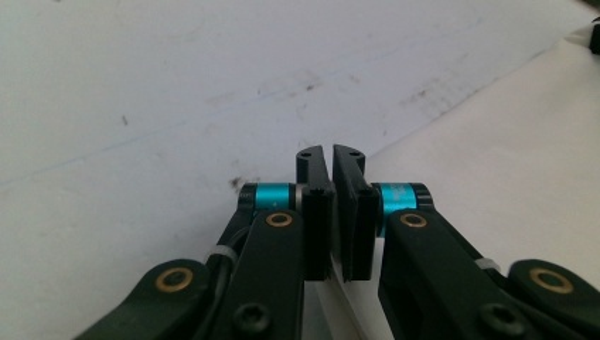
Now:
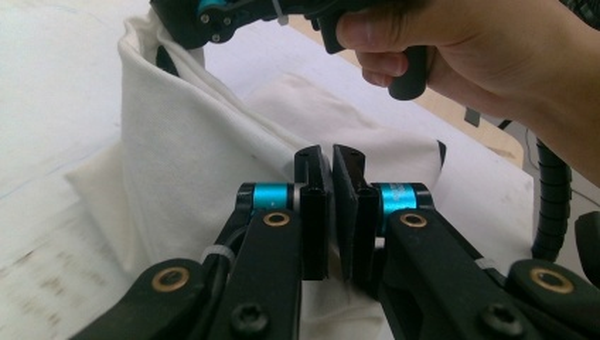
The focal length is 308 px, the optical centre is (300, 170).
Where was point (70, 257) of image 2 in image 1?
[449, 104]
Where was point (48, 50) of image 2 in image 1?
out of view
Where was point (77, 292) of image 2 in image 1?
[464, 127]
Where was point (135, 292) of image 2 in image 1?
on the gripper
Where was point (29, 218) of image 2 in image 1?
[412, 73]
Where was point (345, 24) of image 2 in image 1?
out of view
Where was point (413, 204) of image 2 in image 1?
on the gripper
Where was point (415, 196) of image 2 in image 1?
on the gripper
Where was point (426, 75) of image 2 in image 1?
out of view
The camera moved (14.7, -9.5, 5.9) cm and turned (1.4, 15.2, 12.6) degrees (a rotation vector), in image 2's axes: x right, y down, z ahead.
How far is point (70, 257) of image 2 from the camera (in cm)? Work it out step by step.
In image 1: (449, 104)
Lens distortion: small
With the camera's turn undone = (449, 104) rotated by (-1.4, -15.2, -12.6) degrees = (343, 97)
Parallax in x = 343 − 70 = 273 px
Pixels from centre = 343 − 300 = 43 px
Depth = (focal length × move right − pixels from centre × move ahead) ÷ parallax = (308 × 14.7 − 43 × 5.9) ÷ 273 = (4527.6 − 253.7) ÷ 273 = 4273.9 ÷ 273 = 15.7 cm
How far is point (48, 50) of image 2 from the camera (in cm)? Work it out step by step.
In image 1: out of view, so can't triangulate
Depth ≈ 24.5 cm
